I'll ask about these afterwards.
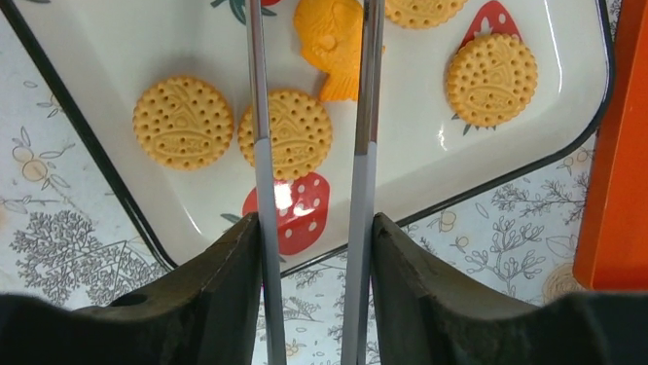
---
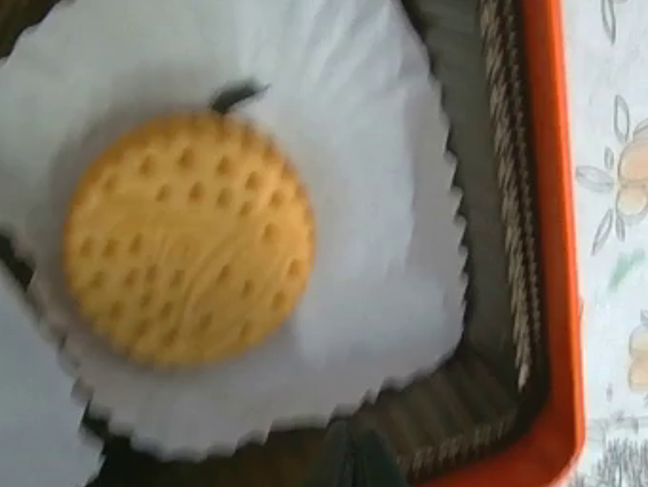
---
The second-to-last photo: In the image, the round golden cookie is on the left.
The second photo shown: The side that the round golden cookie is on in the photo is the left.
